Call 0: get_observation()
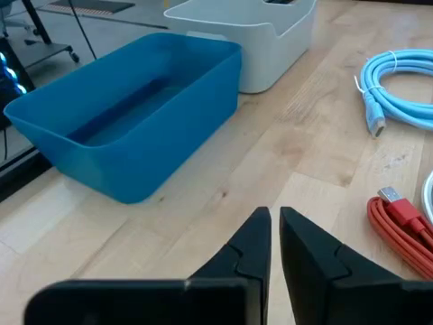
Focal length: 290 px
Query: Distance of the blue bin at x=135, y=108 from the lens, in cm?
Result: 34.7cm
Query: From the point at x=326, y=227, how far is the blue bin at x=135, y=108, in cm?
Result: 25.0cm
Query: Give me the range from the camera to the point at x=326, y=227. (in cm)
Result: 20.1cm
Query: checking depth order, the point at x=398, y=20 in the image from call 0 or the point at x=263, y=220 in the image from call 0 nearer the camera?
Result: The point at x=263, y=220 in the image from call 0
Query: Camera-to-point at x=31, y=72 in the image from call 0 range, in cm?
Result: 260.1cm
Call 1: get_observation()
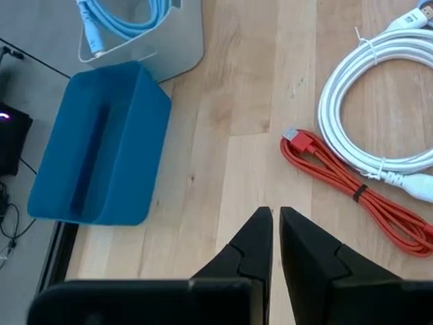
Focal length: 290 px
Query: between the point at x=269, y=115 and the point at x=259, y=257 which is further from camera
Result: The point at x=269, y=115
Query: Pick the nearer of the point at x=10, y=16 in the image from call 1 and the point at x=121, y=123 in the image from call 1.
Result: The point at x=121, y=123 in the image from call 1
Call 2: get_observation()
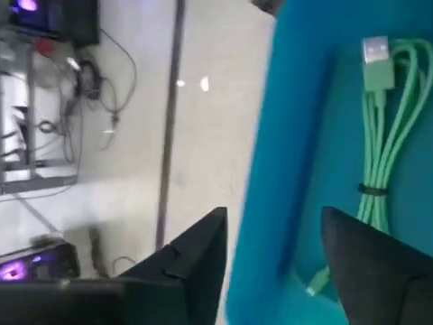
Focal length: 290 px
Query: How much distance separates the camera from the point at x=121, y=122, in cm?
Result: 185.1cm
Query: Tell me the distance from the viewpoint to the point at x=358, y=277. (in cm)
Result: 7.4cm
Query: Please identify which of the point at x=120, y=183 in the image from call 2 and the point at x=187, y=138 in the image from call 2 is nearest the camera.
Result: The point at x=187, y=138 in the image from call 2
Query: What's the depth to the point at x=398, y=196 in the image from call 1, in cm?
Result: 22.4cm
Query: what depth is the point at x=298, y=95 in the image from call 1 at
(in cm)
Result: 30.1cm
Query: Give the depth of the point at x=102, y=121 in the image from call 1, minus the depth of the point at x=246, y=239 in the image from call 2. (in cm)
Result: 28.0cm
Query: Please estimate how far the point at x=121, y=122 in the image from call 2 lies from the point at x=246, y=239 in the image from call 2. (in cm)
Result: 182.1cm
